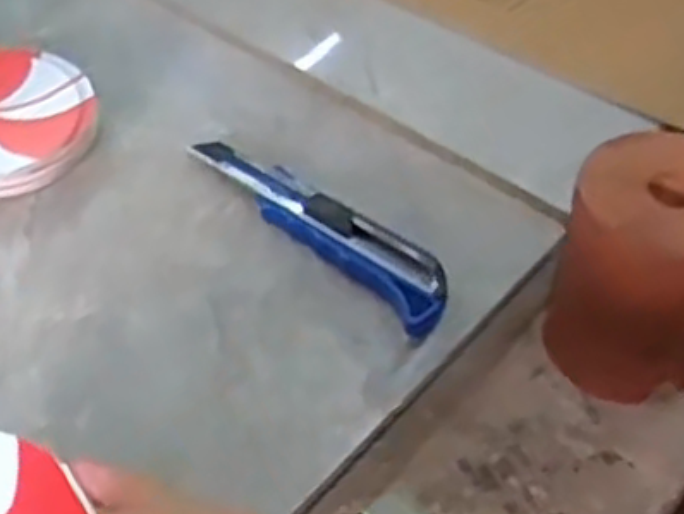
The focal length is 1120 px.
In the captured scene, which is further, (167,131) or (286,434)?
(167,131)

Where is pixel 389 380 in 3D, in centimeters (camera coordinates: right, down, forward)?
(2.2, 5.7, 51.8)

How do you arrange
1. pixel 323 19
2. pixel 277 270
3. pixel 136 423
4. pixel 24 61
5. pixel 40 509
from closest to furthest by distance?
pixel 40 509, pixel 136 423, pixel 277 270, pixel 24 61, pixel 323 19

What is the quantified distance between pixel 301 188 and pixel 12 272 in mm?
152

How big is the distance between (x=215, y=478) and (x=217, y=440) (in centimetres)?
1.7

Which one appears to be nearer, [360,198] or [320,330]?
[320,330]

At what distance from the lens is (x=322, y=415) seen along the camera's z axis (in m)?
0.50

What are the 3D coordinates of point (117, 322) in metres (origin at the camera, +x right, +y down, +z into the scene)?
(-0.105, 0.031, 0.523)

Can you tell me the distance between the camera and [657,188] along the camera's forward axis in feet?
1.63

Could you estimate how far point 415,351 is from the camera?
52.9cm

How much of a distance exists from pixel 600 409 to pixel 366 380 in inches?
4.33

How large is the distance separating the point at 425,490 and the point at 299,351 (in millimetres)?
86

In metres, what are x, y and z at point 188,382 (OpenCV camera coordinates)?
(-0.069, 0.057, 0.505)

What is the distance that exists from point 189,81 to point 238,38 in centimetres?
5.8

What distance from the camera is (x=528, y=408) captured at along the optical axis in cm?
53.1

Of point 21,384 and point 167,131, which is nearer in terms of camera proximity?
point 21,384

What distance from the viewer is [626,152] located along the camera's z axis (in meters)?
0.49

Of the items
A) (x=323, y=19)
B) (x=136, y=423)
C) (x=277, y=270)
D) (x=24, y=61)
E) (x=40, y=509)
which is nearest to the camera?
(x=40, y=509)

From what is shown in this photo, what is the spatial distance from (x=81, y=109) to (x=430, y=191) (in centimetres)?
19.1

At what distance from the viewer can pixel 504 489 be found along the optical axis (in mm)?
501

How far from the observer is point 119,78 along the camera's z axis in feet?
2.14

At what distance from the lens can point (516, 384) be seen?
54.2cm

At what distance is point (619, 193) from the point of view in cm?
48.2
